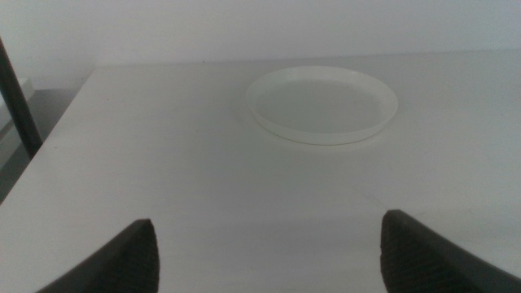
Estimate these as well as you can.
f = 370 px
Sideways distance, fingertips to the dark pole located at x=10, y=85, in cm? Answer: 25.4 left
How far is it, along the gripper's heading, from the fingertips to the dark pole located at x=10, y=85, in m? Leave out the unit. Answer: 0.271
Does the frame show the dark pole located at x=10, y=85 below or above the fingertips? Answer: above
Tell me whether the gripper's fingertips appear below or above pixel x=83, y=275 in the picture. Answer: above
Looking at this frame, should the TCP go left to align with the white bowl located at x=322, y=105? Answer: no
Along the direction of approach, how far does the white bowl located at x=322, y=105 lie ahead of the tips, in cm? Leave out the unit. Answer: 36.3
